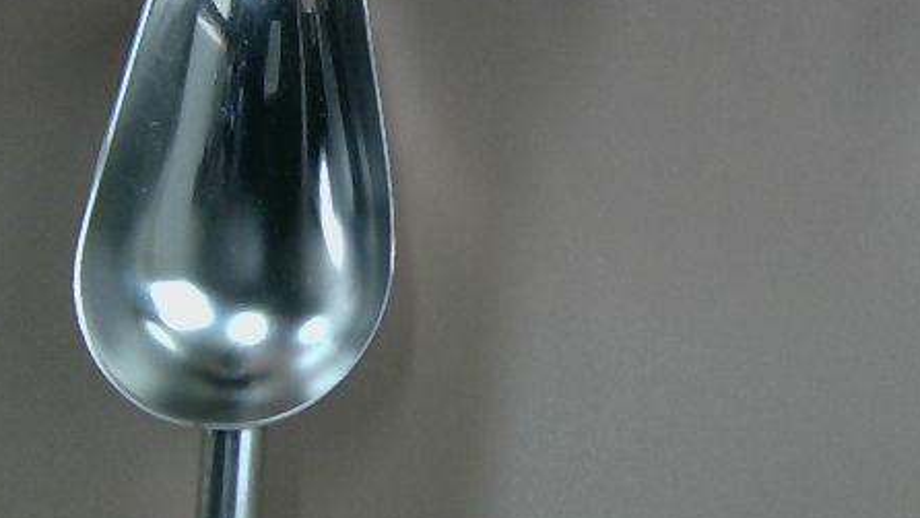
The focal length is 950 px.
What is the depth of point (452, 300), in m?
0.318
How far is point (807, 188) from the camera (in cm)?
31.2
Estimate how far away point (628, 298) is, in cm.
31.6
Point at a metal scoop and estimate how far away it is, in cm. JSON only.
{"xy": [234, 254], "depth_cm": 28.8}
